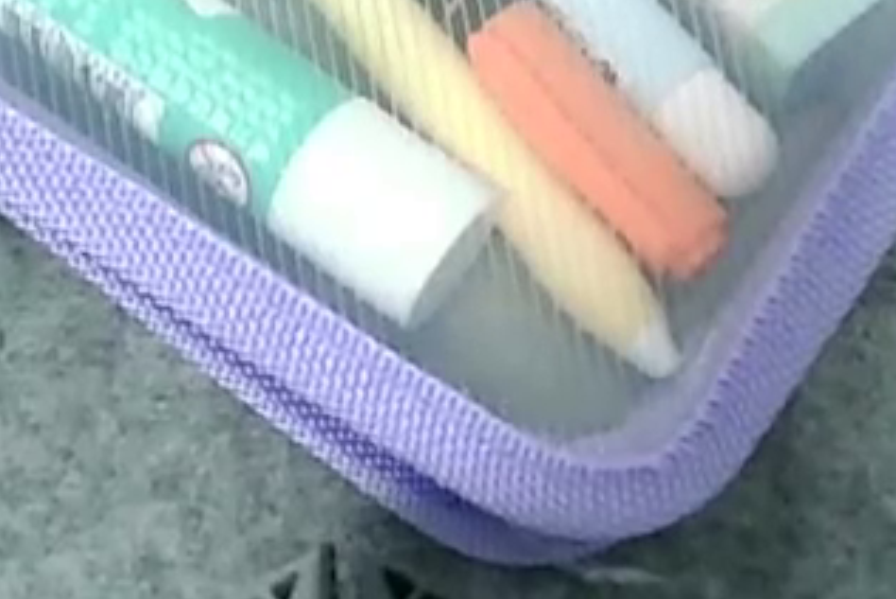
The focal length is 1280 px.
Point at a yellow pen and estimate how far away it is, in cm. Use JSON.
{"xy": [477, 154], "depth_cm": 16.9}
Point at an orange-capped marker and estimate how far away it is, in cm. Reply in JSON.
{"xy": [605, 134], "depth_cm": 16.8}
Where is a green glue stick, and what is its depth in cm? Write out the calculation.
Pixel: (194, 80)
Edge pixels: (142, 134), (231, 9)
Size in the image = √((231 − 142)² + (134 − 9)²) = 153 px
Real size ≈ 2.0 cm
Distance from the camera = focal length × real size / size in the image = 1280 × 2.0 / 153 = 16.7 cm
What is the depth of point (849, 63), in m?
0.172
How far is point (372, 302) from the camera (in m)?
0.163
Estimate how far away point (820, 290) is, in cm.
14.6
